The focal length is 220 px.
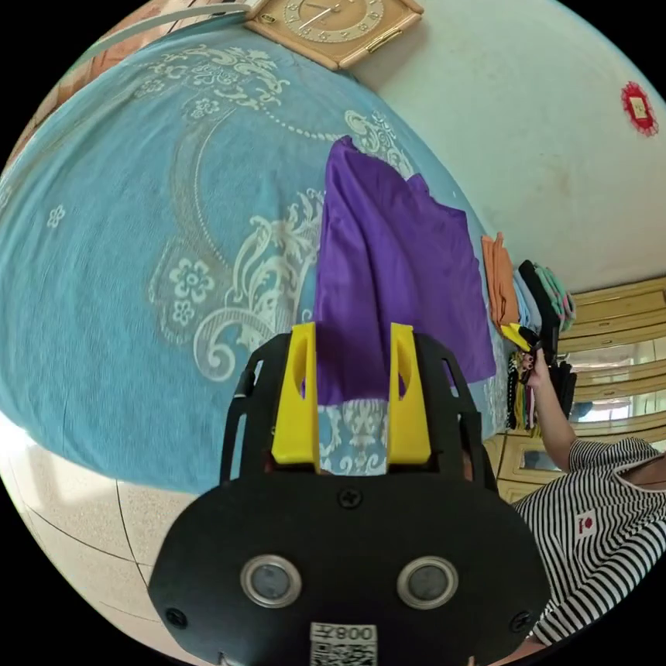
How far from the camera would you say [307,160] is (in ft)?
0.862

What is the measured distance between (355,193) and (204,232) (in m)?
0.202

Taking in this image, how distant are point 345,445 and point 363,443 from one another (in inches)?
1.25

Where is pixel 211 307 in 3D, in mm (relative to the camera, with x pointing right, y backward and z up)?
(-109, -178, 23)

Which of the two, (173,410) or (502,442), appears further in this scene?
(502,442)

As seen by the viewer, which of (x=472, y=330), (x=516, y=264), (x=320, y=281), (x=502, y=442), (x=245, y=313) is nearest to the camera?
(x=245, y=313)

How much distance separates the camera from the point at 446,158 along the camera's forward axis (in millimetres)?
622

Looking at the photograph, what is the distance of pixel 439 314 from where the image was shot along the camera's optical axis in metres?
0.361

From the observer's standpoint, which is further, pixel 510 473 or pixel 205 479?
pixel 510 473

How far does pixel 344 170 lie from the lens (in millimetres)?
261

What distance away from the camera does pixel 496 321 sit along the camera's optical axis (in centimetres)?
68.3

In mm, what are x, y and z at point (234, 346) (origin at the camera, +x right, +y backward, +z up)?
(-90, -187, -12)

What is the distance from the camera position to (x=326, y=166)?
0.897 feet

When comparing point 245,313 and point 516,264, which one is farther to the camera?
point 516,264

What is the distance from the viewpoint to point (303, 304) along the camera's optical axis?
23.5 centimetres

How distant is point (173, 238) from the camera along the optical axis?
158 millimetres

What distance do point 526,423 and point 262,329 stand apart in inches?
45.31

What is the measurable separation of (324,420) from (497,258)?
3.162 feet

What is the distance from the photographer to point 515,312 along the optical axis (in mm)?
736

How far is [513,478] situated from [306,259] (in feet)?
6.736

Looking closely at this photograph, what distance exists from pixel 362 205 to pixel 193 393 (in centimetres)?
29.5

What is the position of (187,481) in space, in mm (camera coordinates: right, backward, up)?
(-133, -143, -132)

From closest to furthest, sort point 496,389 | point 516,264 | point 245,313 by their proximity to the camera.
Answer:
point 245,313
point 496,389
point 516,264
